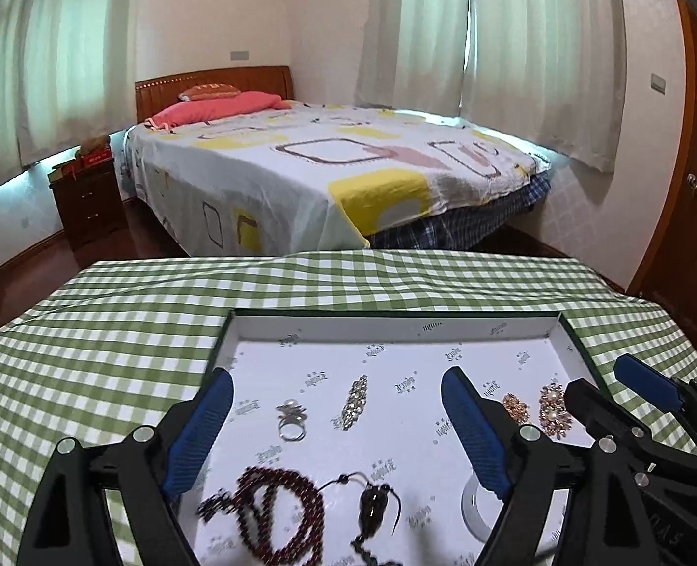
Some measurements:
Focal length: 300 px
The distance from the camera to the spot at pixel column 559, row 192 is 127 centimeters.
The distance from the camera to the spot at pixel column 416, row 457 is 18 centimeters.
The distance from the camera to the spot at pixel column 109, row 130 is 136 centimeters.
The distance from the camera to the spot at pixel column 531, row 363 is 25 centimeters.
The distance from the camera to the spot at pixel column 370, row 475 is 17 centimeters.
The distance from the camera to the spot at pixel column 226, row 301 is 31 centimeters.
